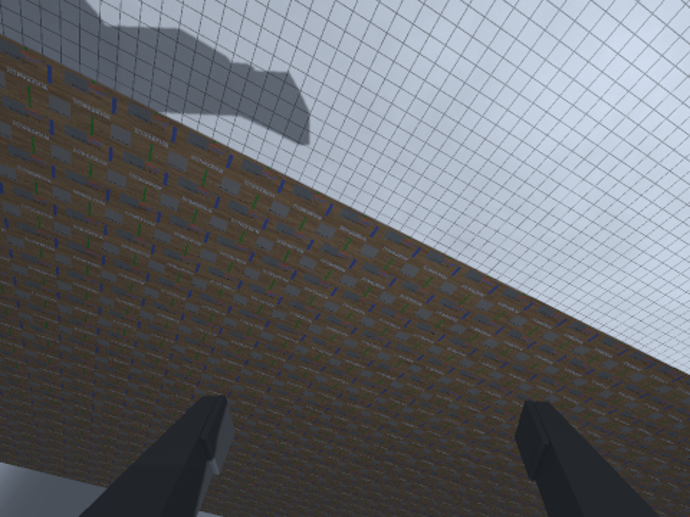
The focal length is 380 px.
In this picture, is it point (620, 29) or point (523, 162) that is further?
point (523, 162)

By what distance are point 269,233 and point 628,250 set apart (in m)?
1.248

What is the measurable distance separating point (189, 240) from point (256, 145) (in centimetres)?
134.0

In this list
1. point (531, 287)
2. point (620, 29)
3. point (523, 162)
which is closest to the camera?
point (620, 29)

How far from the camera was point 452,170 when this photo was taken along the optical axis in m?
0.253

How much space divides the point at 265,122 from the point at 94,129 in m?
1.278

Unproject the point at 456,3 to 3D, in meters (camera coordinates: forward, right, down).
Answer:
(0.195, 0.059, -0.135)

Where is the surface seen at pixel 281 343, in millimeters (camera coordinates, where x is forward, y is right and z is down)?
(1837, -301, 411)

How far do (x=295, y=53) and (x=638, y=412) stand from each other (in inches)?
94.42

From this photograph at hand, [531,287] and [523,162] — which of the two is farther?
[531,287]

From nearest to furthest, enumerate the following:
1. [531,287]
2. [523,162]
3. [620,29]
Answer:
[620,29], [523,162], [531,287]

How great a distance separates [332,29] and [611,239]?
0.799 ft

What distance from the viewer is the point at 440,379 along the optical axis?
185.4 centimetres

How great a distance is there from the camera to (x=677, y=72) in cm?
19.6

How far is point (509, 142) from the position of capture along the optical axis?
0.772ft

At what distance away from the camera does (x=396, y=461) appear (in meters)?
2.505

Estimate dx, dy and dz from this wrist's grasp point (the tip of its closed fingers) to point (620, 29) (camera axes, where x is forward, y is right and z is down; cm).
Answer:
(7.3, 13.7, -17.1)

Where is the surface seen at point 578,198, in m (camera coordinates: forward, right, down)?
(0.252, 0.165, -0.042)

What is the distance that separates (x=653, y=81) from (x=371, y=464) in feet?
9.262

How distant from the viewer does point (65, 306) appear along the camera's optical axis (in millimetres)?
1871

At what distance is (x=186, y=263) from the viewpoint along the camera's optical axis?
62.09 inches

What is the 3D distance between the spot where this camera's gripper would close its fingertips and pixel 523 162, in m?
0.202

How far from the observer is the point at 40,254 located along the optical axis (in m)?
1.663

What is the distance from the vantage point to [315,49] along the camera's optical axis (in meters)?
0.220
